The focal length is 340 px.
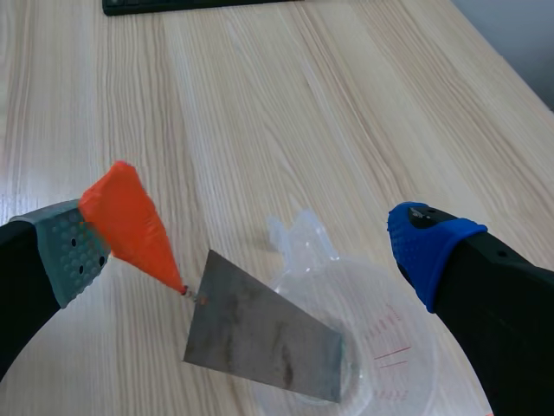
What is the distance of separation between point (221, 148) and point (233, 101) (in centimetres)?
6.4

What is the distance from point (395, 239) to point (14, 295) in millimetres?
104

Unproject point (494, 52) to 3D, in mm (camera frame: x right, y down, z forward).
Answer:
(274, -198, 430)

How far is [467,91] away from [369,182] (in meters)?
0.189

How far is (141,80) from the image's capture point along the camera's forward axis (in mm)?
367

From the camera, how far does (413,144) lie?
34.5 centimetres

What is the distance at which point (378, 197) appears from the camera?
0.311 metres

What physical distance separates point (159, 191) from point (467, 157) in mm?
302

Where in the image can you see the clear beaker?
[395, 350]

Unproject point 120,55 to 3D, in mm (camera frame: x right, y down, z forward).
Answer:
(-185, -173, 384)

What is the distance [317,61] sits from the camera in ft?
1.309

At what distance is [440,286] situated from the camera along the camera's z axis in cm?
9.2

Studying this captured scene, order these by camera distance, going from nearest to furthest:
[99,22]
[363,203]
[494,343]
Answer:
[494,343]
[363,203]
[99,22]

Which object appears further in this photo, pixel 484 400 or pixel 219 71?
pixel 219 71

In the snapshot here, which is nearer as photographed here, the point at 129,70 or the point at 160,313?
the point at 160,313

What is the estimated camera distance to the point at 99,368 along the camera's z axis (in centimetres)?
23.0

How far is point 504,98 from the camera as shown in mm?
388

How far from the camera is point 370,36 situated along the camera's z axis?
430 mm
